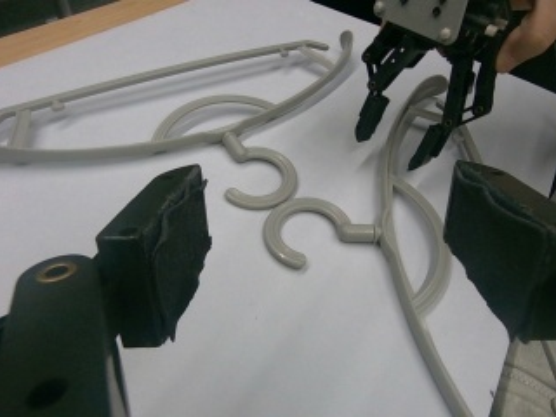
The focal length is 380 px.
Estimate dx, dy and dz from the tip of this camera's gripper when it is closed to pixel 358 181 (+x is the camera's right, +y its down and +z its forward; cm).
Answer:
(5.2, -2.5, 20.9)

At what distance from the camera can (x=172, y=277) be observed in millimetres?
86

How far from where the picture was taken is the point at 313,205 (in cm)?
29.6

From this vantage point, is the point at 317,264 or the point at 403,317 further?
the point at 317,264

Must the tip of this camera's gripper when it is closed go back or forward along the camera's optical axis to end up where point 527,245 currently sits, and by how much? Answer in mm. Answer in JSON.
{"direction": "back", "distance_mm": 36}

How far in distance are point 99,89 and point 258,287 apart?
0.784 ft

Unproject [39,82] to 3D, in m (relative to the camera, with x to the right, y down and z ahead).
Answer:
(-0.230, -0.122, 0.377)

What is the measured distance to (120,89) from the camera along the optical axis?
14.97 inches

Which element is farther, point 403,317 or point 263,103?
point 263,103

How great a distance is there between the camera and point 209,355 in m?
0.218

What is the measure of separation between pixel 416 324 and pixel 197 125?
0.820 feet

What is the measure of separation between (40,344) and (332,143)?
315mm

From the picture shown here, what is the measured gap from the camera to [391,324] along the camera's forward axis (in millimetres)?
236

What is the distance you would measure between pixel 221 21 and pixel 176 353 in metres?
0.432

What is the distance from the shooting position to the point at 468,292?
0.254 meters

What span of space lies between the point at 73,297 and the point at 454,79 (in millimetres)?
271

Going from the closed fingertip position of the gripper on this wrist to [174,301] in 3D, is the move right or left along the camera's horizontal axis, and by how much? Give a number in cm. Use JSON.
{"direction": "left", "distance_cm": 4.1}

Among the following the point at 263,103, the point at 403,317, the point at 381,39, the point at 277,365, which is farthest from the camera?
the point at 263,103

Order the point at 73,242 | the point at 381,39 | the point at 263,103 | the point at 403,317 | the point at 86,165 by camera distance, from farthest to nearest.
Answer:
the point at 263,103 → the point at 86,165 → the point at 381,39 → the point at 73,242 → the point at 403,317

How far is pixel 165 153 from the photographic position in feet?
1.066

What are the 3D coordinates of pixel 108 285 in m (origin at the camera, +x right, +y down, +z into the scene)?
(-0.034, 0.016, 0.079)

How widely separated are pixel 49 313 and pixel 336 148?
0.999 feet

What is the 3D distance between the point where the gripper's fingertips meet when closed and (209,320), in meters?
0.150

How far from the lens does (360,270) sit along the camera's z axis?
0.262 metres

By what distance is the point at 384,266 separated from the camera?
26.5 centimetres

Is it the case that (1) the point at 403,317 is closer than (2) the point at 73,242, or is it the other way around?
(1) the point at 403,317

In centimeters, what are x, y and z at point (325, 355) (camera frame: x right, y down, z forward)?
(2.9, 8.7, 22.1)
